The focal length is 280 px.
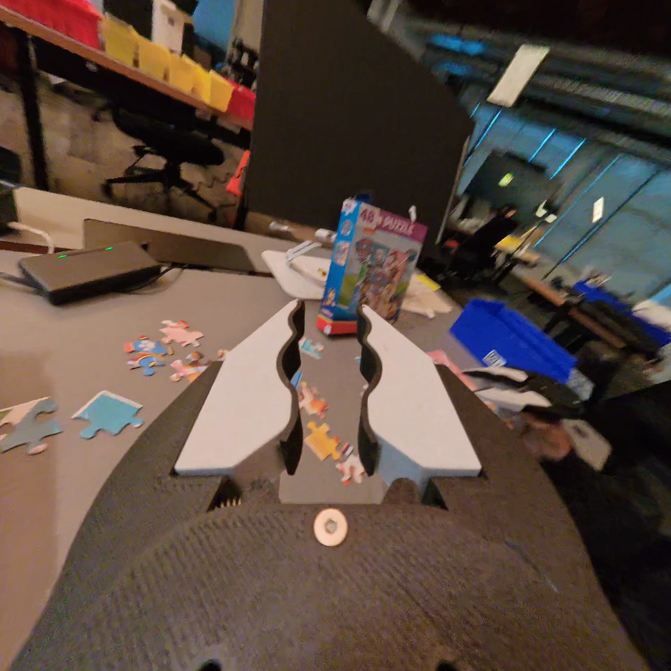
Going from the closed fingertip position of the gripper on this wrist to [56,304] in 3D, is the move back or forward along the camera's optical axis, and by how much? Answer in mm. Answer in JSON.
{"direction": "forward", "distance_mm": 162}

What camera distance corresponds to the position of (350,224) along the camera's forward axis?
42.9 centimetres

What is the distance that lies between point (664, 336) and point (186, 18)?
3435 mm

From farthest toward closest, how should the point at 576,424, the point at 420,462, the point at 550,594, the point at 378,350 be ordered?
1. the point at 576,424
2. the point at 378,350
3. the point at 420,462
4. the point at 550,594

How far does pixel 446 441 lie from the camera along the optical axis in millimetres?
69

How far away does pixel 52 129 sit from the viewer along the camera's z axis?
6.852 ft

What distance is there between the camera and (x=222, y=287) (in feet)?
1.544

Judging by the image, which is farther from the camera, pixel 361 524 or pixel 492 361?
pixel 492 361

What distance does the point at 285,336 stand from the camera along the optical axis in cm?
10.8

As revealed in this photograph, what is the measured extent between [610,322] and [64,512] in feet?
6.596

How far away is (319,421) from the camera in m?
0.358

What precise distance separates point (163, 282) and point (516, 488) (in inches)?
18.71

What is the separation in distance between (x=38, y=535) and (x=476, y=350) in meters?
0.757

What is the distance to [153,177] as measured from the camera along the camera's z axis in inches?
72.89

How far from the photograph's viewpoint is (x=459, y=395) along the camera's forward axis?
0.083 m

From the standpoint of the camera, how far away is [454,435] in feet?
0.233

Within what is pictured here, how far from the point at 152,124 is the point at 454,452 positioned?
2281 mm

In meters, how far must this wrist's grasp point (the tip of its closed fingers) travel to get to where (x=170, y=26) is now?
2.059

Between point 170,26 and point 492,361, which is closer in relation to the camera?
point 492,361

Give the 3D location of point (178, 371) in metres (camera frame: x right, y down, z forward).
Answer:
(-0.180, 0.041, 0.322)

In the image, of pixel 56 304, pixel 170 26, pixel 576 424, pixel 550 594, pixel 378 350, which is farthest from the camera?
pixel 170 26

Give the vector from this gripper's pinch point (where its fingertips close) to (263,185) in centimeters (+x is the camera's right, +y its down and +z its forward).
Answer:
(-9.8, -19.1, 23.1)

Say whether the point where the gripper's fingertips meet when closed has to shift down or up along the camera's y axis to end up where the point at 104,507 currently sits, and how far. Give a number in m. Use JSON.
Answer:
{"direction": "down", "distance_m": 0.049}

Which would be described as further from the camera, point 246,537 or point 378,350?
point 378,350

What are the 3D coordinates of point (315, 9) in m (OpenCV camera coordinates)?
(-0.025, -0.405, 0.349)

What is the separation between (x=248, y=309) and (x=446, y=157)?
0.498 meters

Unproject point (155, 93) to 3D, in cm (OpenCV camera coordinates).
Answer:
(-82.2, -110.6, 128.6)
